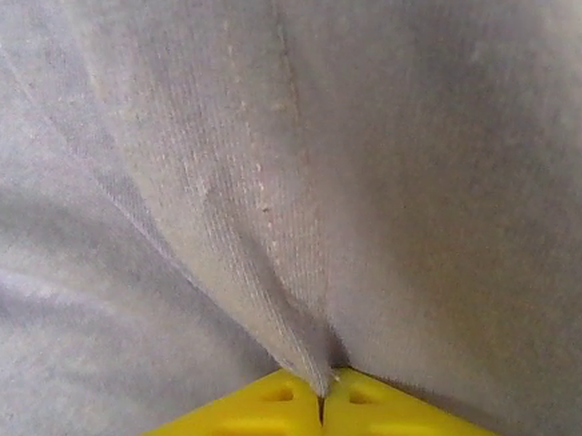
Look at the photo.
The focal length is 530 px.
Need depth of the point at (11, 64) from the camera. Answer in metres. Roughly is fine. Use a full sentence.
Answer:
The point at (11, 64) is at a depth of 0.11 m.
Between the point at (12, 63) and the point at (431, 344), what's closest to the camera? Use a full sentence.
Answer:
Comparing how far the point at (12, 63) and the point at (431, 344) are from the camera, the nearer is the point at (431, 344).
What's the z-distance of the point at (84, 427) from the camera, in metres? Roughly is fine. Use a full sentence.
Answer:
The picture puts the point at (84, 427) at a depth of 0.10 m.
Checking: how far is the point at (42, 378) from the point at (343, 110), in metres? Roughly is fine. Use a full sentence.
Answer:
The Euclidean distance from the point at (42, 378) to the point at (343, 110) measures 0.08 m.
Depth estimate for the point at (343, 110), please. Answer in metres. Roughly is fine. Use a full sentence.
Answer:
From the lens, the point at (343, 110) is about 0.10 m away.
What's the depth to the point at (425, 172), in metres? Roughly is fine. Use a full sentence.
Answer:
From the lens, the point at (425, 172) is about 0.10 m away.
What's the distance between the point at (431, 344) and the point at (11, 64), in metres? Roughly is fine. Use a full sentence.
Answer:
The point at (431, 344) and the point at (11, 64) sit about 0.10 m from each other.
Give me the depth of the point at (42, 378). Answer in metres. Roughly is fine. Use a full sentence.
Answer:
The z-distance from the camera to the point at (42, 378) is 0.10 m.
